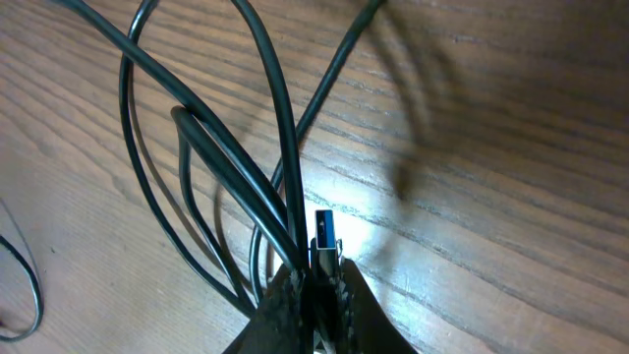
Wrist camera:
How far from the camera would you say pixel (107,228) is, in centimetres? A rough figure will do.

About 22 centimetres

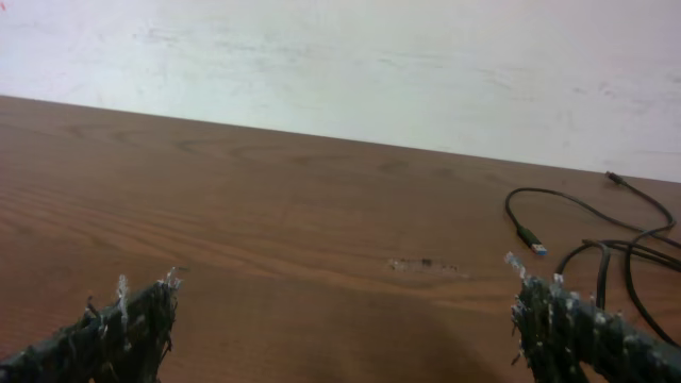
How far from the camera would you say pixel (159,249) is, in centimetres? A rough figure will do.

About 35 centimetres

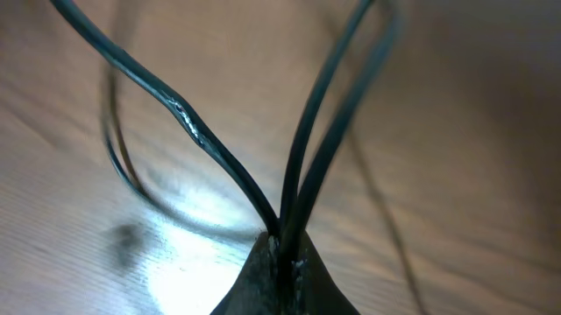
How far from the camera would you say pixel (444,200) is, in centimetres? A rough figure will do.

About 20 centimetres

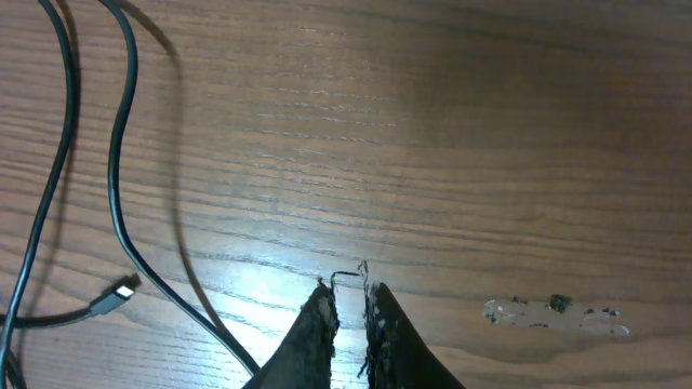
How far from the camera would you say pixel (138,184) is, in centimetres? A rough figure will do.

About 21 centimetres

